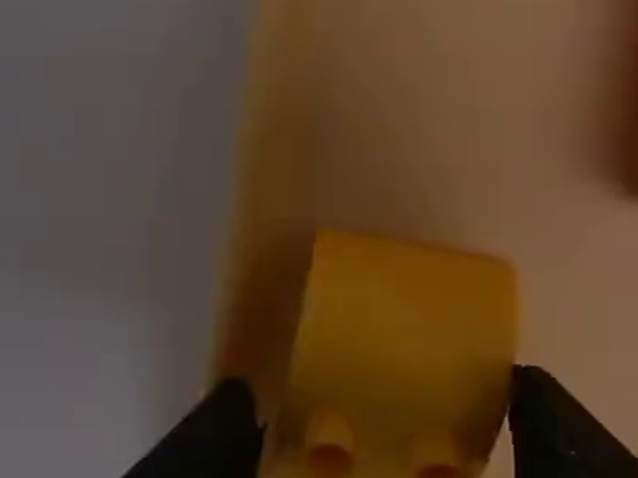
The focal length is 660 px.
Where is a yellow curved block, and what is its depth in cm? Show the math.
Pixel: (381, 435)
Opposite edges: (286, 389), (497, 431)
Apparent size = √((497 − 286)² + (431 − 389)²) = 215 px
Physical size ≈ 2.9 cm
Depth = focal length × physical size ÷ apparent size = 660 × 2.9 ÷ 215 = 8.9 cm
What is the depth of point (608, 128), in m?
0.099
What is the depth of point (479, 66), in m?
0.096
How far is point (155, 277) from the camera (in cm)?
11.6
